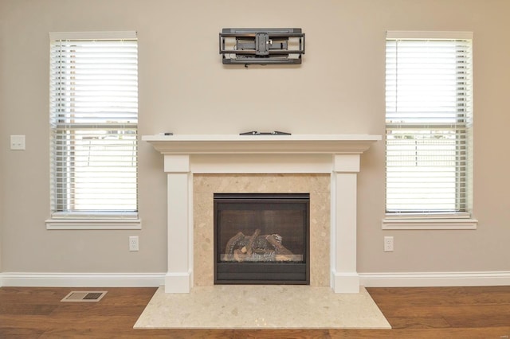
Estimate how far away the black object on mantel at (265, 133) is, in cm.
239.1
